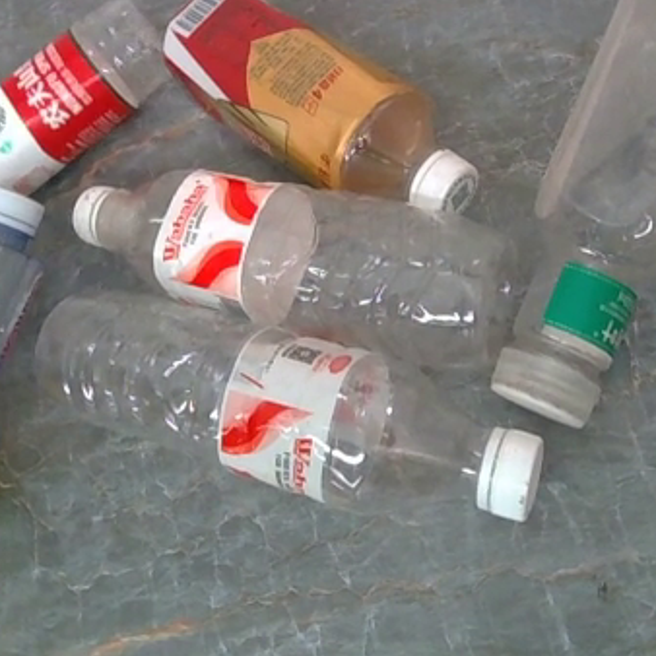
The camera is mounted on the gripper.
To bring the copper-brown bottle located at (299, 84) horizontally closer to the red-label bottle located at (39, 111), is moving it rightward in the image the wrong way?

yes

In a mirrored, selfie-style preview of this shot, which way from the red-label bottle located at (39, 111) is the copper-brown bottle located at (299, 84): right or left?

left

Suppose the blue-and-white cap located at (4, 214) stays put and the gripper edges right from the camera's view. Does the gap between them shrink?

no

